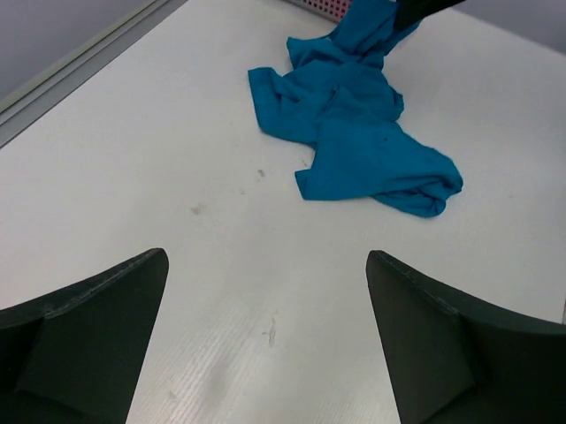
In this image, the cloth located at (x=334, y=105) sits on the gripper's right.
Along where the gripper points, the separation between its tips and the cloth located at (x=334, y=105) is 12.3 inches.
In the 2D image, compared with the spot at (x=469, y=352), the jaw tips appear higher.
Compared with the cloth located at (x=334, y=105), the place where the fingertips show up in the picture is lower.
